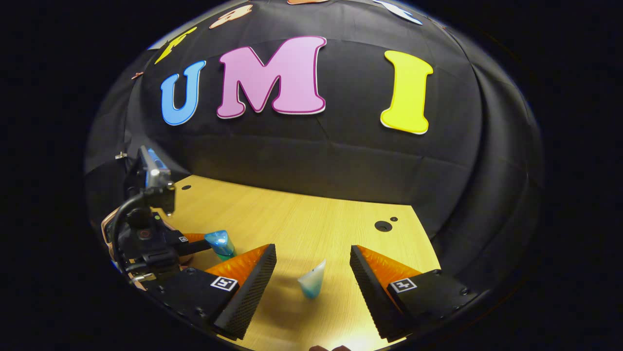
The straight-line distance between the surface at (x=306, y=77) and the surface at (x=347, y=104) is 14 centimetres.
The camera depth at the surface at (x=306, y=77) is 35 centimetres.
The distance between the lens and the surface at (x=401, y=111) is 36 centimetres.
Along the camera's viewing axis, the surface at (x=376, y=257) is 11 centimetres out.
The estimated depth of the surface at (x=347, y=104) from the camera is 38 centimetres.
A string stretched from the surface at (x=376, y=257) to the surface at (x=370, y=120) would measure 40 centimetres.
